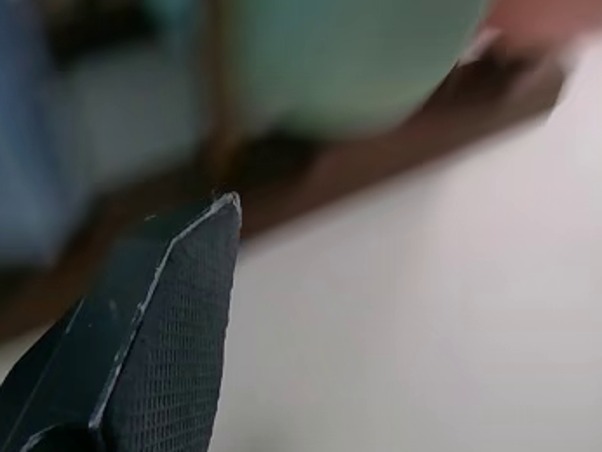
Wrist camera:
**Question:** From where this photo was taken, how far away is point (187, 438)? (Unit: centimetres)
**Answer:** It's roughly 7.9cm from the lens.

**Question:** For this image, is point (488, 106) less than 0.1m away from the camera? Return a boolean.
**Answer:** False

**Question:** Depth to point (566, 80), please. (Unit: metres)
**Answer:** It's 0.235m away.

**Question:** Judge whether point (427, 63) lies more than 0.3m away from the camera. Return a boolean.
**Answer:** False

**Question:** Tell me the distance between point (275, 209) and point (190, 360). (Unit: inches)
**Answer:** Close to 4.2in.

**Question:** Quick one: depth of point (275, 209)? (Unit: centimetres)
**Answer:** 18.5cm.

